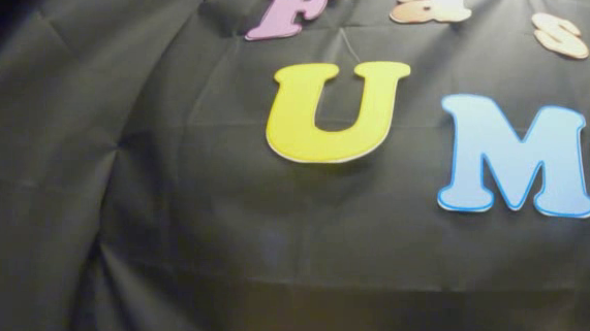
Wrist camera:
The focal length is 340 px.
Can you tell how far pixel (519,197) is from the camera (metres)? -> It's 0.606 metres away.
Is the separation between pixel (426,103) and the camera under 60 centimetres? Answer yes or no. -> no
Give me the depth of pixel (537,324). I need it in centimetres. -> 48.2 centimetres from the camera.
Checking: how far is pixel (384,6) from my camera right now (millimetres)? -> It's about 1002 millimetres away.
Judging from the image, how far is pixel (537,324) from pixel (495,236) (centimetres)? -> I get 25.4 centimetres.
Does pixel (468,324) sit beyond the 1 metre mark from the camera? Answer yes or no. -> no
